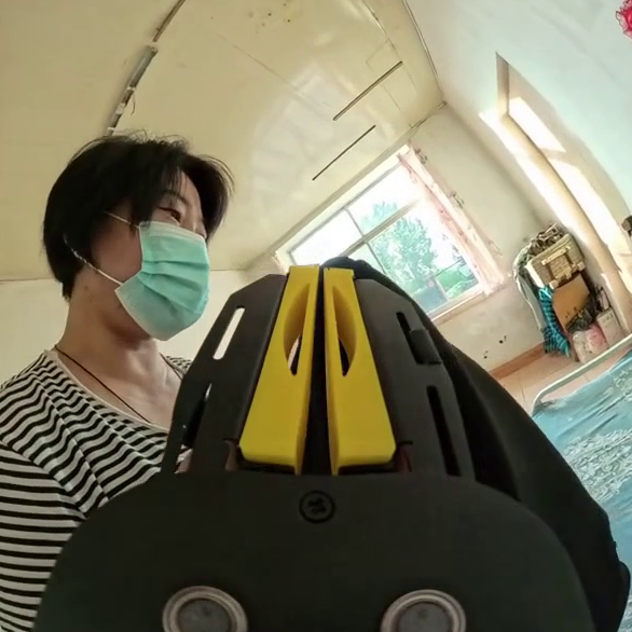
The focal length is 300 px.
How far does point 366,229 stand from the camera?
350.5cm

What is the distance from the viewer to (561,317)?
203.3 cm

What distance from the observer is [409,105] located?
2430mm

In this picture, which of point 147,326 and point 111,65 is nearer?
point 147,326

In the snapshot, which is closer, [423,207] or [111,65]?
[111,65]

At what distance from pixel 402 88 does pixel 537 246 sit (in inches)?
71.25

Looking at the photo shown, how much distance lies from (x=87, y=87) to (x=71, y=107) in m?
0.144

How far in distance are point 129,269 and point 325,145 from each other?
106.62 inches

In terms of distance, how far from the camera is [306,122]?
83.59 inches

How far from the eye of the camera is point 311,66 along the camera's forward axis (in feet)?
5.240

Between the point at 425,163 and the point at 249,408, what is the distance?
11.294 feet

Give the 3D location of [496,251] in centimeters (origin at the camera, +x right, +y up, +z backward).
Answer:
(179.5, 59.4, -265.6)

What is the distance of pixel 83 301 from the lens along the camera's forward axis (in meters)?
0.286

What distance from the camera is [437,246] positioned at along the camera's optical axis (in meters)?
3.092

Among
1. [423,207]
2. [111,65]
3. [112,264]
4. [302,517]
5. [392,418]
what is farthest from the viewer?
[423,207]

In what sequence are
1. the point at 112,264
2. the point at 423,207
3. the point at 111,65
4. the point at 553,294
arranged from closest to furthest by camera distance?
the point at 112,264 → the point at 111,65 → the point at 553,294 → the point at 423,207

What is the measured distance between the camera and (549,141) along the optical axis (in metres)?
1.342

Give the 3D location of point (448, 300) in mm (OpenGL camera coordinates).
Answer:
(1437, 147, -3132)

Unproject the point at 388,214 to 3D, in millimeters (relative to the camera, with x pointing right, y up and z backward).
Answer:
(845, 1166, -3324)

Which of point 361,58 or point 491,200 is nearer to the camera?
point 361,58

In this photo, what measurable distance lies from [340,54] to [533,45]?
53.19 inches

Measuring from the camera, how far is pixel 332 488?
0.052 meters

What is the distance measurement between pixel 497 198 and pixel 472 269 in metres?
0.759
